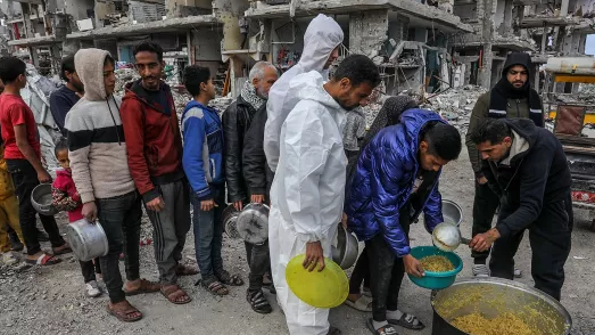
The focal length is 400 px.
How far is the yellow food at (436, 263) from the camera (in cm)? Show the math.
Edges: (421, 265), (452, 263)
Real size ≈ 22.2 cm
Apparent size = √((452 - 421)² + (265 - 263)²) = 31 px
Depth = focal length · real size / apparent size = 400 · 22.2 / 31 = 286.5 cm
